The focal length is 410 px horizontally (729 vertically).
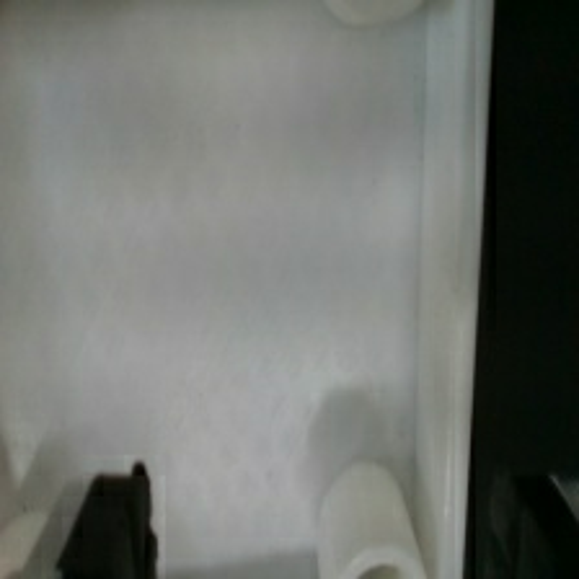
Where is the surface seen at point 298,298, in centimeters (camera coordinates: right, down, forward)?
(0.2, 0.3, 13.3)

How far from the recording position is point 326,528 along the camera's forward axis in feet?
0.461

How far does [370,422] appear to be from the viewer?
14.4 centimetres

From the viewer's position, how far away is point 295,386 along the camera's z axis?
0.139 m

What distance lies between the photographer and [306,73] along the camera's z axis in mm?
121

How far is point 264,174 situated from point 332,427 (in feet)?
0.181

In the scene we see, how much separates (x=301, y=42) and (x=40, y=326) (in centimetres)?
9.5

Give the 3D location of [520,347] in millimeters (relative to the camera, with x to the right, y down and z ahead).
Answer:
(79, 12, 143)

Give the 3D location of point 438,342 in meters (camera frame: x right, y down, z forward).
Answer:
(0.046, 0.010, 0.131)

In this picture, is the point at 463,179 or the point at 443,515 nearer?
the point at 463,179

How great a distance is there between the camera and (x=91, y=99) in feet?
0.387

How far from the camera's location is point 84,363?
0.132m

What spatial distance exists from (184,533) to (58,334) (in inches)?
2.23

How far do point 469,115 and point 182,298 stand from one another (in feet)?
0.299

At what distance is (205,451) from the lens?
0.141m

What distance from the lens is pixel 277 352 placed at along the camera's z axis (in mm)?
136

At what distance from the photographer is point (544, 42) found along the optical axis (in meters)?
0.124

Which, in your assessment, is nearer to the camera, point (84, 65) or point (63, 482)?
point (84, 65)

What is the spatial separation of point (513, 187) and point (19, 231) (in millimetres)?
153

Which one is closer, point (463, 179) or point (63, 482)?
point (463, 179)

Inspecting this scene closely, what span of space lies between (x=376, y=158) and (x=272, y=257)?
37 mm
